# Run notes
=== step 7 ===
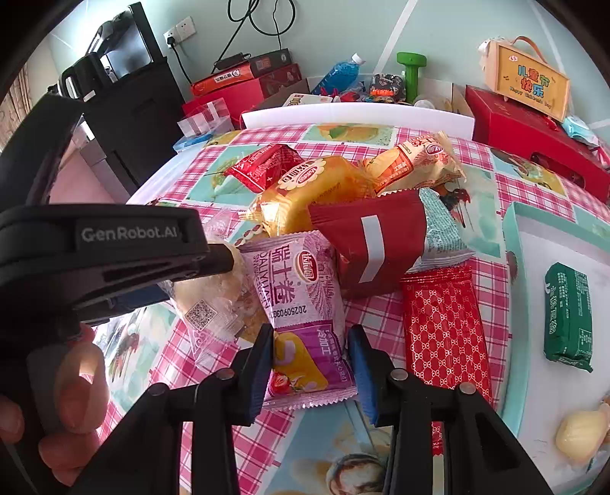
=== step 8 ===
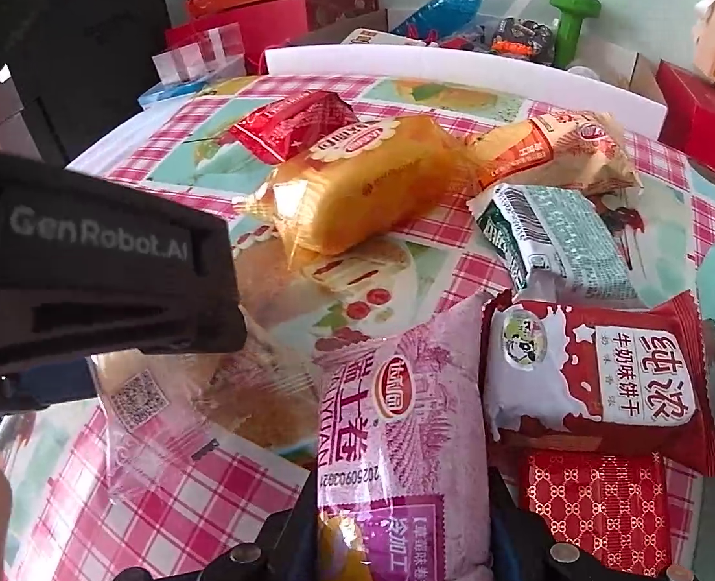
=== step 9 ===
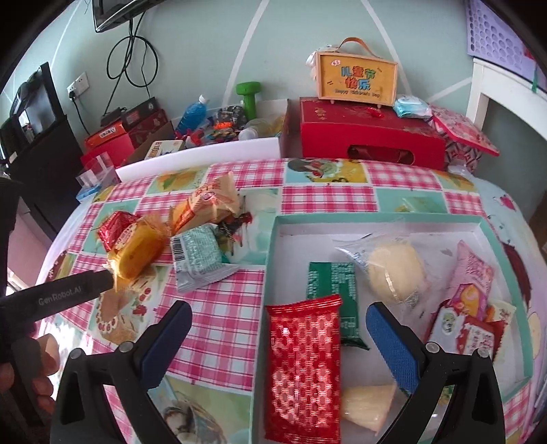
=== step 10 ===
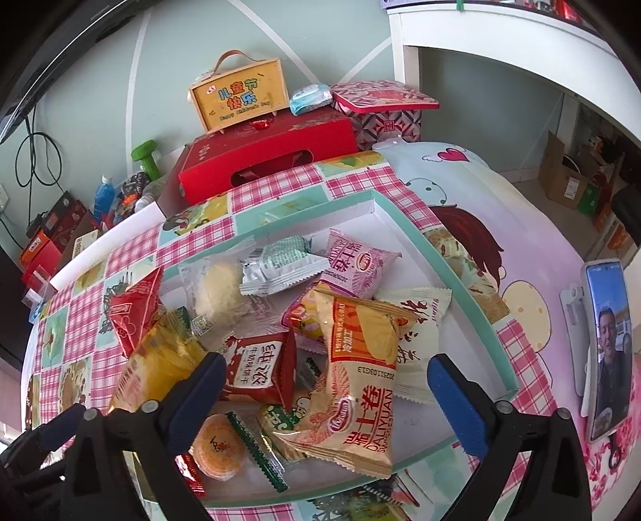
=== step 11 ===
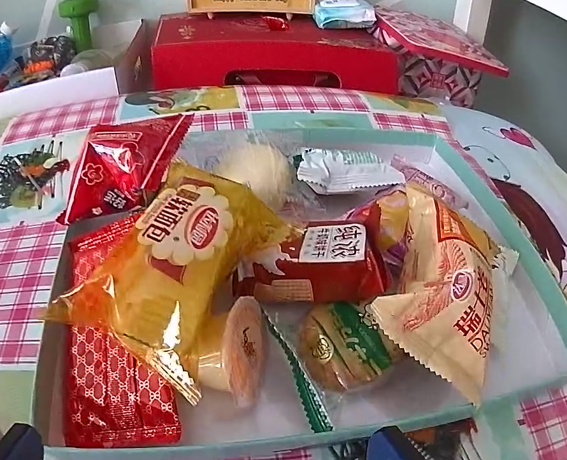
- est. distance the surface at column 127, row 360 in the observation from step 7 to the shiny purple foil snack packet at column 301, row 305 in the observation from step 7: 198 millimetres
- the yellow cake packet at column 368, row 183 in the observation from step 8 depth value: 163 millimetres
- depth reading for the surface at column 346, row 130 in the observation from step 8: 183 millimetres
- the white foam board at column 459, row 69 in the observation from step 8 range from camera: 321 millimetres
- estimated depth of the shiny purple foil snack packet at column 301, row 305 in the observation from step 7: 107 millimetres
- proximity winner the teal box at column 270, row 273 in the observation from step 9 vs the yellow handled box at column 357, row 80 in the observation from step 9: The teal box
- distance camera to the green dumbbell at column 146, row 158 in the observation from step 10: 461 millimetres
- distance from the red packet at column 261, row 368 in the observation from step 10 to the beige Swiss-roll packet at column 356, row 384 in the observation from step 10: 63 millimetres
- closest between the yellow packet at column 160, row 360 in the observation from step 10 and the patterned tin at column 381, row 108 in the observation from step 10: The yellow packet
